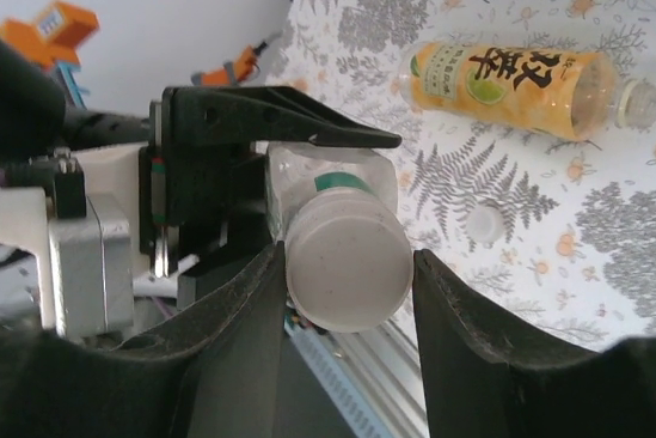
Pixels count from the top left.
Query: Tallying items from right to left across the image, does the white cap at (344,250) get tallied before the pale cap at (485,223)?
Result: no
Query: To nest the pale cap at (485,223) onto the white cap at (344,250), which horizontal direction must the pale cap at (485,223) move as the camera sees it: right or left?
Result: left
Query: Where should a robot be, right or left of the yellow-labelled amber bottle at (517,89), to pull it away from the side edge of the picture it's nearest?
Result: left
Query: Does the pale cap at (485,223) fail to be nearer the camera than the white cap at (344,250)?
Result: yes
Query: Is it false that the yellow-labelled amber bottle at (517,89) is smaller than the pale cap at (485,223) in real life?
Result: yes
Query: Would the white cap at (344,250) need a longer hook than the yellow-labelled amber bottle at (517,89) to pull it in to the camera?
Result: no
